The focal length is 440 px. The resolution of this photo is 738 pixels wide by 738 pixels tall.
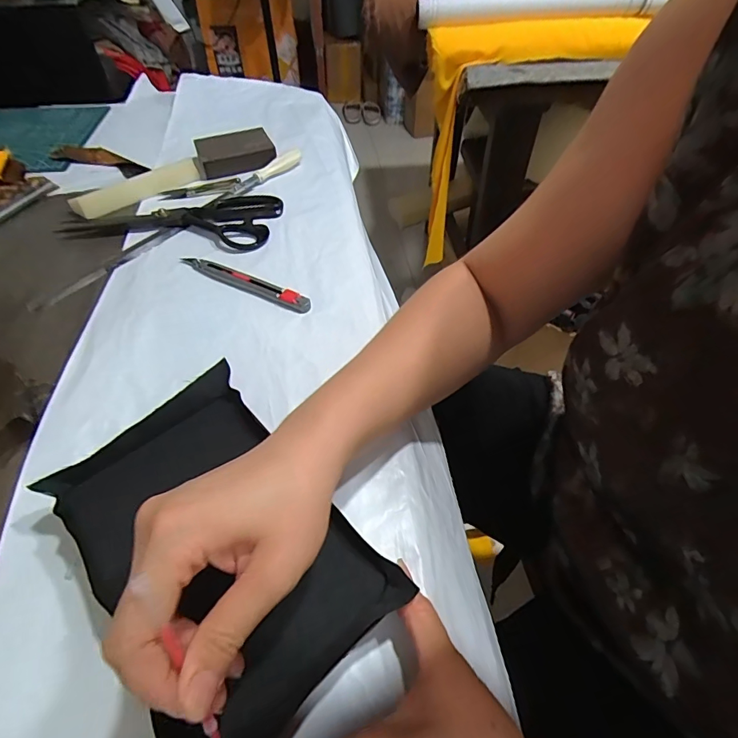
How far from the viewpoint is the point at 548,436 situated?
0.446 meters

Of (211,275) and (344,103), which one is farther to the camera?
(344,103)

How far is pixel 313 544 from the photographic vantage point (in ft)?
0.690

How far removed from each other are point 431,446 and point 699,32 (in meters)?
0.295

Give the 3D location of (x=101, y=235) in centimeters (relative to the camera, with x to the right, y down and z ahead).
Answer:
(-30.5, -15.3, 50.3)

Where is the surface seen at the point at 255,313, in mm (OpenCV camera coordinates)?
(-110, -54, 426)

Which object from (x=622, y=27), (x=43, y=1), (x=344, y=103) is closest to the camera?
(x=622, y=27)

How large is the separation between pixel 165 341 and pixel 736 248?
1.297 ft

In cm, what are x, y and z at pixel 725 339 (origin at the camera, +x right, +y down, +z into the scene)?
(16.0, -1.3, 19.8)

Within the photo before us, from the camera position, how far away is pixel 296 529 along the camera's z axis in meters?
0.206

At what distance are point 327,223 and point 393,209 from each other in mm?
1007

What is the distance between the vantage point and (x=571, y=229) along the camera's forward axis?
0.277 meters

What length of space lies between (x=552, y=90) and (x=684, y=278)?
2.722ft

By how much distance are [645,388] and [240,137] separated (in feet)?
1.945

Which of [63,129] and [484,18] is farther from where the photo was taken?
[484,18]

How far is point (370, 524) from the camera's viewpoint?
0.296 meters

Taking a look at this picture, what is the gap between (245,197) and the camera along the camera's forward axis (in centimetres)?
54.2

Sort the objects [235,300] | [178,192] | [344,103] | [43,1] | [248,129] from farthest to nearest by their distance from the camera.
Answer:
1. [344,103]
2. [43,1]
3. [248,129]
4. [178,192]
5. [235,300]

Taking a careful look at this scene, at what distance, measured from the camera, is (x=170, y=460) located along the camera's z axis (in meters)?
0.307

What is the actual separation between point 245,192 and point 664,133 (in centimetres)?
46.7

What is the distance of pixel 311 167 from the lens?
0.602m

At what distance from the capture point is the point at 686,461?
20.9 centimetres

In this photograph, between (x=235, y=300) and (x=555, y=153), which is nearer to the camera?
(x=235, y=300)
